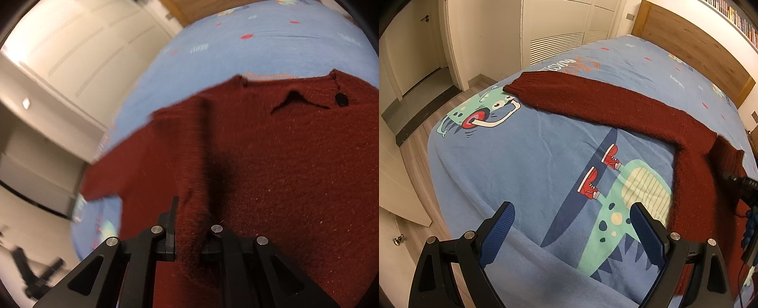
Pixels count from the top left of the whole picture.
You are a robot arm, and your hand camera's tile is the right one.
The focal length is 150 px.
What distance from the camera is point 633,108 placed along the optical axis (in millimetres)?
320

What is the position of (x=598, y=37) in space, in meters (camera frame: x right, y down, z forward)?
(0.319, -1.279, 1.284)

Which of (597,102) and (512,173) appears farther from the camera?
(597,102)

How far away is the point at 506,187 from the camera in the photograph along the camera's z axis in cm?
21.2

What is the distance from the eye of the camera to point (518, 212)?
19.3 cm

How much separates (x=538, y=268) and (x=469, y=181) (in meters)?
0.170

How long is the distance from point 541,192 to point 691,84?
40.62 inches

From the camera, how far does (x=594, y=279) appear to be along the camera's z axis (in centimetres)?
14.8

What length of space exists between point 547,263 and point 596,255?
66mm

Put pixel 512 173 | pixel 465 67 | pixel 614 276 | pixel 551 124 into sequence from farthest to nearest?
pixel 465 67
pixel 551 124
pixel 512 173
pixel 614 276

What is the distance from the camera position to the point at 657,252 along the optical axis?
59 millimetres

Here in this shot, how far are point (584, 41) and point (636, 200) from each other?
1482 millimetres

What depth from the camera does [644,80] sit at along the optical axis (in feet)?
1.541

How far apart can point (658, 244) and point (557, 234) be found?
148mm

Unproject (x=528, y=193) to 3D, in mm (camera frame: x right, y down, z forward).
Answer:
(-57, 56, 211)

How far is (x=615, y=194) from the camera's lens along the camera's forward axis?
8.67 inches

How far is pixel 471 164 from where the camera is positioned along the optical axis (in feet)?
0.741

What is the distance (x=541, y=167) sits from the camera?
0.779 ft

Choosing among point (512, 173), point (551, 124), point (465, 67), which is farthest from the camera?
point (465, 67)

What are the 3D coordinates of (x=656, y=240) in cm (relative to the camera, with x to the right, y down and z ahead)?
(4.8, 4.6, 6.3)

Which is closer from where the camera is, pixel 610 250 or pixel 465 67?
pixel 610 250

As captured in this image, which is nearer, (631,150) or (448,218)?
(448,218)

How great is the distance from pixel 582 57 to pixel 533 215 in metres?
0.558
